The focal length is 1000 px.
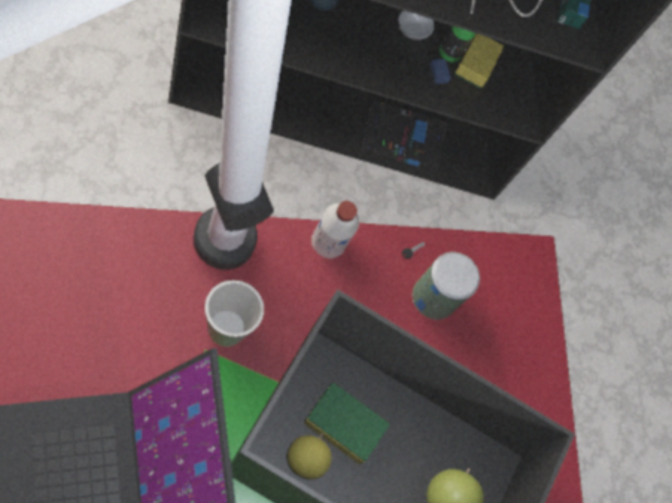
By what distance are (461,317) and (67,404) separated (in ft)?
2.01

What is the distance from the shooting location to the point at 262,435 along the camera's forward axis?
143.3 centimetres

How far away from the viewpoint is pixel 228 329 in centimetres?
147.9

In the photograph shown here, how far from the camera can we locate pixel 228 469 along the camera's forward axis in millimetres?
1206

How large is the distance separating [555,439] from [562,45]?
89.0cm

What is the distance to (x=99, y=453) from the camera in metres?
1.36

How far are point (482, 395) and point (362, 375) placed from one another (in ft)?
0.64

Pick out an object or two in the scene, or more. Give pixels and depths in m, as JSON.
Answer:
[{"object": "sponge", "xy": [346, 423], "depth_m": 1.430}, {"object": "cup", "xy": [233, 313], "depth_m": 1.490}]

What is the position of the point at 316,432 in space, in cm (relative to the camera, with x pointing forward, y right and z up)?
(144.5, -2.8, -26.3)

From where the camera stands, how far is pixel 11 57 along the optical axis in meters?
2.37

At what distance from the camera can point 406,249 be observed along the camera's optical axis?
5.227 feet

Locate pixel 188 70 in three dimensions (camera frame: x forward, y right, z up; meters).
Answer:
(2.454, -0.363, 0.446)

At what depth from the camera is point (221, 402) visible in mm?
1234

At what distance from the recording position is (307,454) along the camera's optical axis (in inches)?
54.06
